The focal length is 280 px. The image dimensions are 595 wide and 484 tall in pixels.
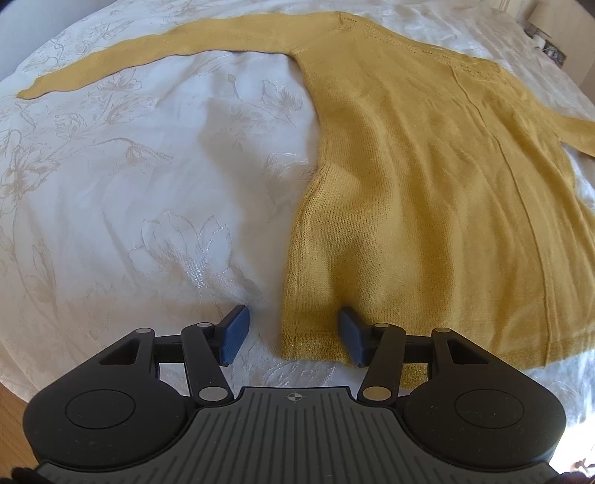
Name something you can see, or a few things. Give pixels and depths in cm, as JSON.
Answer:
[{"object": "white bedspread", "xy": [130, 223], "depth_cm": 14.4}, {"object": "mustard-yellow knit sweater", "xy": [427, 193], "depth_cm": 17.7}]

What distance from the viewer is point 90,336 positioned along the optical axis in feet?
0.41

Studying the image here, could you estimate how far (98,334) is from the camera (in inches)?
4.87

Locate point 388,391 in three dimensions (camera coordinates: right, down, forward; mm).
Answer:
(24, 36, 62)

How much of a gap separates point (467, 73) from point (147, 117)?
40.3 cm

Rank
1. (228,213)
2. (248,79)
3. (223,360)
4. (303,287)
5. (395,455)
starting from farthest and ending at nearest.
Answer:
(248,79), (228,213), (303,287), (223,360), (395,455)

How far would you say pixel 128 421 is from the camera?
0.150 feet

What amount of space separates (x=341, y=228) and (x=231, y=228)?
0.06 m

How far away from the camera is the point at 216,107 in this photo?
0.20 m

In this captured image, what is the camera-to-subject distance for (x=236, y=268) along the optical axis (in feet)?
0.47

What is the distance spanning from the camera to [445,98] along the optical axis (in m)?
0.24

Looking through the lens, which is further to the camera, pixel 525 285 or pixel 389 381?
pixel 525 285

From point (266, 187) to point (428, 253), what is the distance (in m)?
0.11

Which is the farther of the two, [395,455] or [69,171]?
[69,171]

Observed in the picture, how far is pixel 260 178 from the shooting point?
169 millimetres

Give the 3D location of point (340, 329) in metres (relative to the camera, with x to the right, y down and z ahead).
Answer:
(0.022, 0.037, 0.126)

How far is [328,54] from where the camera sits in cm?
25.8

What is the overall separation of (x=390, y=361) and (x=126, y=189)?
0.566 ft
